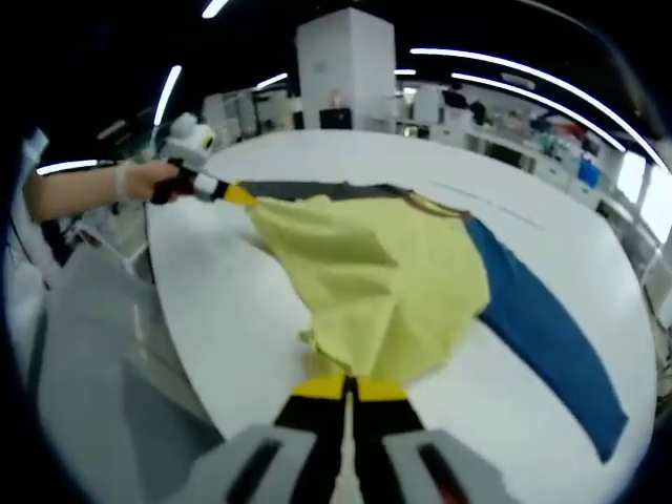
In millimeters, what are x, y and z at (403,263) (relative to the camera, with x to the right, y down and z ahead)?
(70, -10, 260)

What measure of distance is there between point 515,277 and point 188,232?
57.2 centimetres

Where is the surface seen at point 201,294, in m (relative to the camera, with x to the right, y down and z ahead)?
(-0.187, 0.030, 0.240)

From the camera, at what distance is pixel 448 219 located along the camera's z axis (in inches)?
12.78

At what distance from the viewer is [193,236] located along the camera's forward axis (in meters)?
0.350

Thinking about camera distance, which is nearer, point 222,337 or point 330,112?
point 222,337

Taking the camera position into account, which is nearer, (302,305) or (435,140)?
(302,305)

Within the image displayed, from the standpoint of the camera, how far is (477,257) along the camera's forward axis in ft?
0.850

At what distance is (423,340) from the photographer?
0.184 metres

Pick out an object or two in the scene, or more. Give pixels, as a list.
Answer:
- blue sleeve (547,335)

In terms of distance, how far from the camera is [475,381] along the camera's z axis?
0.150 m

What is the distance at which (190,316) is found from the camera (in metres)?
0.215

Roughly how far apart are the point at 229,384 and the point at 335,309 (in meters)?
0.127

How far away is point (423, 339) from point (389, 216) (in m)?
0.215

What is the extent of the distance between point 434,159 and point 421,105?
1.932 m

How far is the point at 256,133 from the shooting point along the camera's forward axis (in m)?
4.588

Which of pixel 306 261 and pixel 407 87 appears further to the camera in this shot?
pixel 407 87

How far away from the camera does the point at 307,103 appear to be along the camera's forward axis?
8.166ft
